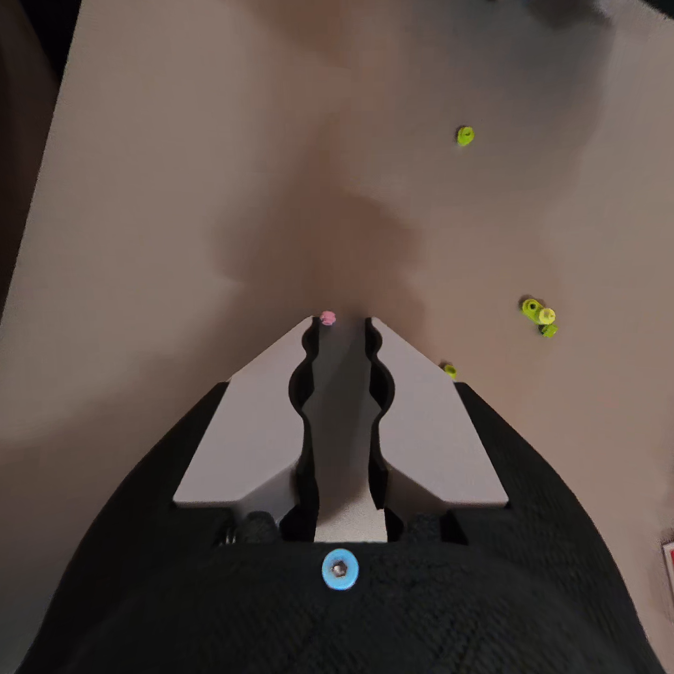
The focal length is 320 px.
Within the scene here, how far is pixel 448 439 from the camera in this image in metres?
0.08

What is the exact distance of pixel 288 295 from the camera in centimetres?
15.7

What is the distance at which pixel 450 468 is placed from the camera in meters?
0.07

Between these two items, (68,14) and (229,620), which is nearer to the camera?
(229,620)

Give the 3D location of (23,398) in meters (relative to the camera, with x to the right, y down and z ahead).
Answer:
(-0.149, 0.030, 0.153)

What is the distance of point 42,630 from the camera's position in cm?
4.7

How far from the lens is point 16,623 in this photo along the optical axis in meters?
0.15

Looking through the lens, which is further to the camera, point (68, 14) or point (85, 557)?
point (68, 14)

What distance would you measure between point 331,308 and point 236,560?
119 millimetres

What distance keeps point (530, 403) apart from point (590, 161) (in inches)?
4.90

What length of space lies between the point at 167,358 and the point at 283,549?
0.426 feet

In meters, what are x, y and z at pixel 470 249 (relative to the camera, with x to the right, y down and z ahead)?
(0.066, -0.043, 0.159)

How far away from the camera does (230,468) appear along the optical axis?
7.0 centimetres

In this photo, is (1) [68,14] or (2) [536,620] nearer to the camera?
(2) [536,620]

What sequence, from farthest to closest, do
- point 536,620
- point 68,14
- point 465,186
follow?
point 68,14 → point 465,186 → point 536,620

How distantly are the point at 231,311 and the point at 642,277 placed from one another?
209mm

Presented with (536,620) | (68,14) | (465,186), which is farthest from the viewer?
(68,14)

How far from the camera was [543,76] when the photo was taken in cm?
15.9

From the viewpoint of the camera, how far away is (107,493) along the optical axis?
155 mm

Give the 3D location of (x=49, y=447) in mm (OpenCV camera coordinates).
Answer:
(-139, 54, 154)

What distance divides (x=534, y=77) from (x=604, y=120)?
0.04m

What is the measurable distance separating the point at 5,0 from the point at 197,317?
0.18 meters

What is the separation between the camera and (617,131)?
0.16 m
